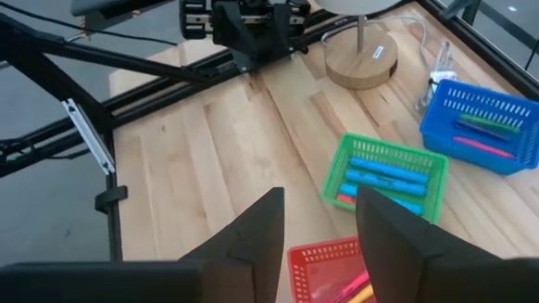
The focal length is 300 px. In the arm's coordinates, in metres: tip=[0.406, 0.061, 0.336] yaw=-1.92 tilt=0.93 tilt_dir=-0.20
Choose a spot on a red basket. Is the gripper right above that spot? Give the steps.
Red basket: pixel (330, 275)
Going straight down, the gripper lands at: (353, 295)
Gap right in the picture ~ -0.030 m
Gap up in the picture ~ 0.026 m
Picture right, in the arm's axes = (cos(yaw), sin(yaw)) = (cos(-1.92), sin(-1.92)) = (-0.342, -0.940)
Picture up, in the arm's axes = (-sin(yaw), cos(yaw)) = (0.940, -0.342)
Move = gap right * picture right + gap up * picture up = -0.030 * (-0.342, -0.940) + 0.026 * (0.940, -0.342) = (0.035, 0.019) m
Goal = tip + move = (0.406, 0.061) + (0.035, 0.019) = (0.441, 0.080) m
Length of the move = sqrt(0.035**2 + 0.019**2) = 0.040 m
Lined up (within 0.02 m)? 0.040 >= 0.02, so no
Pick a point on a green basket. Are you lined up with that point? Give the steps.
Green basket: pixel (384, 172)
Going straight down, the gripper lands at: (353, 295)
Gap right in the picture ~ 0.065 m
Gap up in the picture ~ 0.170 m
Picture right, in the arm's axes = (cos(yaw), sin(yaw)) = (cos(-1.92), sin(-1.92)) = (-0.342, -0.940)
Picture up, in the arm's axes = (-sin(yaw), cos(yaw)) = (0.940, -0.342)
Move = gap right * picture right + gap up * picture up = 0.065 * (-0.342, -0.940) + 0.170 * (0.940, -0.342) = (0.138, -0.119) m
Goal = tip + move = (0.406, 0.061) + (0.138, -0.119) = (0.544, -0.058) m
Length of the move = sqrt(0.138**2 + (-0.119)**2) = 0.182 m
Lined up (within 0.02 m)? 0.182 >= 0.02, so no
